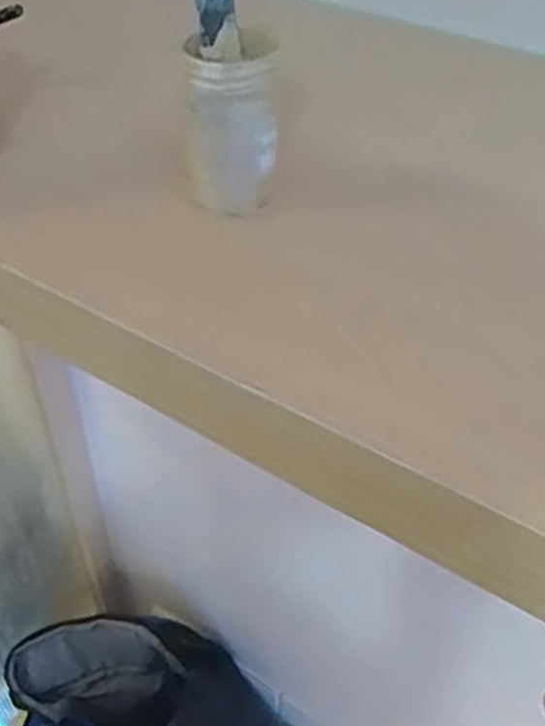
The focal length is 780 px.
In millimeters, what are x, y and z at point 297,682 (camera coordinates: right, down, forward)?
(36, 458, 1100)

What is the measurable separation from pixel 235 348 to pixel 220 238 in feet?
0.22

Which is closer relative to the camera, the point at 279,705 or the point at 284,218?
the point at 284,218

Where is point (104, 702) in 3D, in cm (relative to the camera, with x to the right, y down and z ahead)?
(-22.5, 45.5, 102.4)

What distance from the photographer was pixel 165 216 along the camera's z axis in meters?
0.34

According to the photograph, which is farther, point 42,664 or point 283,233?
point 42,664

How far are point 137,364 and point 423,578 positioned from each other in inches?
34.07

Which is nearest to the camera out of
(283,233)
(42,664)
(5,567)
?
(283,233)

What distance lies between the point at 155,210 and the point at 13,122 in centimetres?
10.8

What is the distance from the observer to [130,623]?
1030 millimetres

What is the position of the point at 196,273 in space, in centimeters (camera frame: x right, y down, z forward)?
(-3.0, -3.6, 31.2)

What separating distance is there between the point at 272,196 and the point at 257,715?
99.4 centimetres

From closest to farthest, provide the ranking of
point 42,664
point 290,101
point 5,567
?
1. point 290,101
2. point 42,664
3. point 5,567

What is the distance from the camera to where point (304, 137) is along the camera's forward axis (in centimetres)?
38.2

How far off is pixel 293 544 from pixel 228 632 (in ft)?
0.55

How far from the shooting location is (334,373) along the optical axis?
10.67 inches

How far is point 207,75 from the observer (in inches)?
11.53

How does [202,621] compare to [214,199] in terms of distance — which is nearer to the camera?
[214,199]

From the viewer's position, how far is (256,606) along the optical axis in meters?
1.11

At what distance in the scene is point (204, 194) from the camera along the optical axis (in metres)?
0.33

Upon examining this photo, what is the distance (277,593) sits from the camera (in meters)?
1.10

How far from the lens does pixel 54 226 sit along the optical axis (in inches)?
13.12

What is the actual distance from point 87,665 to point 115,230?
0.87 m
